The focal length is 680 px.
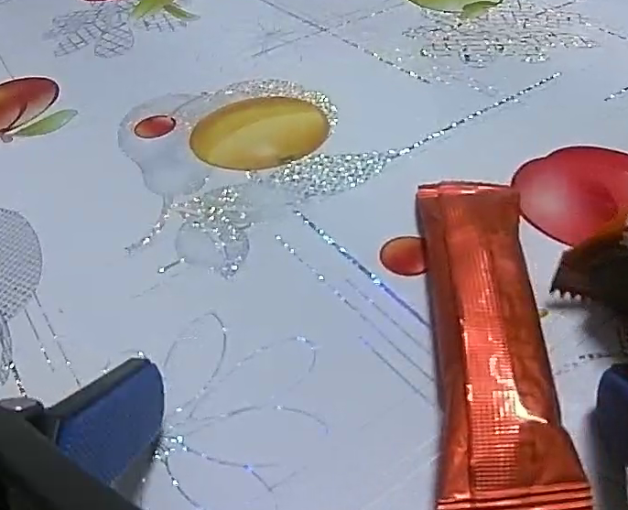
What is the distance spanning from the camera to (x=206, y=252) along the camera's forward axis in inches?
8.28

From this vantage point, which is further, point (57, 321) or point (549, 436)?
point (57, 321)

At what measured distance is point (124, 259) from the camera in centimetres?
21.1

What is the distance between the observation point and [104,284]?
0.203 meters

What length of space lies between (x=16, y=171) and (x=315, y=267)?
137 mm

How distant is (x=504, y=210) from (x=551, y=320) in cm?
3.7

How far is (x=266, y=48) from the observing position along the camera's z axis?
1.037 feet

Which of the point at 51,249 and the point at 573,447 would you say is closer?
the point at 573,447

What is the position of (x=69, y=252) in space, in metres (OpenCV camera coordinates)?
(-0.081, 0.000, 0.216)

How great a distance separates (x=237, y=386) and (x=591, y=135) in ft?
0.529

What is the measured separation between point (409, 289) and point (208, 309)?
0.187 feet

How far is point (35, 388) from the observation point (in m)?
0.174

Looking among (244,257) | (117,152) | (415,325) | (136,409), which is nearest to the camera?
(136,409)

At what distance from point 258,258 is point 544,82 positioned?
15.1cm

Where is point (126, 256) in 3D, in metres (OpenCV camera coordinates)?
(-0.060, 0.001, 0.212)

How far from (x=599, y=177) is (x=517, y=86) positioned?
0.222 feet

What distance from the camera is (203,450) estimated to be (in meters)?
0.157

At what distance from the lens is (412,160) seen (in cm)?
23.7

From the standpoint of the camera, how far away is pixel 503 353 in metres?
0.156

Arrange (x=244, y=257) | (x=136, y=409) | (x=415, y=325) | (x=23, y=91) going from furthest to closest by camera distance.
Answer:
(x=23, y=91)
(x=244, y=257)
(x=415, y=325)
(x=136, y=409)

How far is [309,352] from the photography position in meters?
0.177

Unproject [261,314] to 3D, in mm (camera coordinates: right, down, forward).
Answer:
(-15, 17, 189)

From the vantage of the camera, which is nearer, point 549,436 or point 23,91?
point 549,436
